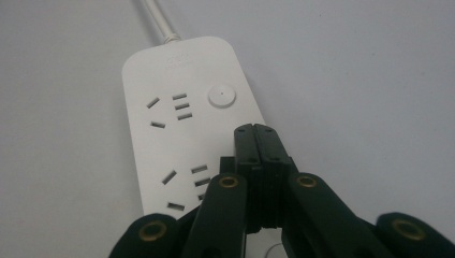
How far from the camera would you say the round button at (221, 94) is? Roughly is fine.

About 13 centimetres

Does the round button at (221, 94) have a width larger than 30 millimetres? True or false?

False

